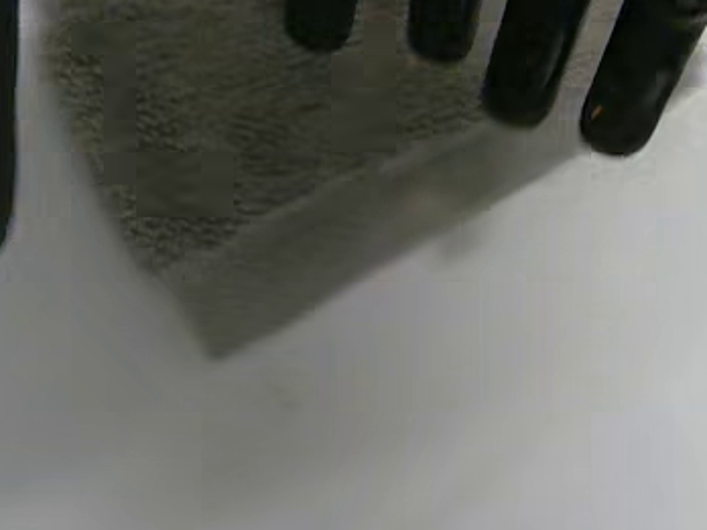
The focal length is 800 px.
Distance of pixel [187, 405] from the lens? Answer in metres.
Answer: 0.178 m.
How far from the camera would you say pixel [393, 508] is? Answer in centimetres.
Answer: About 19.4 cm.
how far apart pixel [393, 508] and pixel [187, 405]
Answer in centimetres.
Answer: About 5.6 cm, straight-line.
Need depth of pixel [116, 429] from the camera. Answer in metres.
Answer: Its depth is about 0.171 m.
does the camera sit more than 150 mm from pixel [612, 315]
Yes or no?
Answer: Yes
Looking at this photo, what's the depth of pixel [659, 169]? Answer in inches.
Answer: Maybe 10.0 in.
